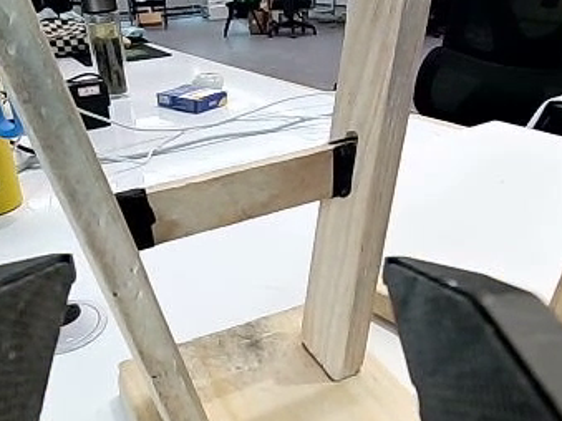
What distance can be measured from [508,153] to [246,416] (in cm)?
50.6

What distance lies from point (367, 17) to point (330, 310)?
14.6 centimetres

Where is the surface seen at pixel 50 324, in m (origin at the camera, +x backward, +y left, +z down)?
(-0.084, 0.041, 0.020)

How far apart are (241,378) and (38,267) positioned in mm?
207

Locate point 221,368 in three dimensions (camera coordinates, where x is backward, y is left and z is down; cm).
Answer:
(-27.6, 3.3, 8.9)

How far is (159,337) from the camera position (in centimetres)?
20.8

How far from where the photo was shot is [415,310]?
3.49 inches

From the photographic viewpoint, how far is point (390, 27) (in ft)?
0.729

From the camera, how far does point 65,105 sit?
0.167m

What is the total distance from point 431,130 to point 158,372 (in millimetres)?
598

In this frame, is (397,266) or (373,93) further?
(373,93)

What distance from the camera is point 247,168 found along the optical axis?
0.727ft

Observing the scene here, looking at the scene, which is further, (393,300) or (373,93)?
(373,93)

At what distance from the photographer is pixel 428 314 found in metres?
0.084

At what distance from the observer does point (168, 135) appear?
2.412 ft

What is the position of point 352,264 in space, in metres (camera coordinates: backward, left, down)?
(-0.257, -0.035, 0.027)

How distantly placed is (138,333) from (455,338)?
15.7 centimetres

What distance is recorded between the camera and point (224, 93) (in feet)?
2.879

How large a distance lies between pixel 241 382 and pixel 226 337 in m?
0.037

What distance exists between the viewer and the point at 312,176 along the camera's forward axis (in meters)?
0.239
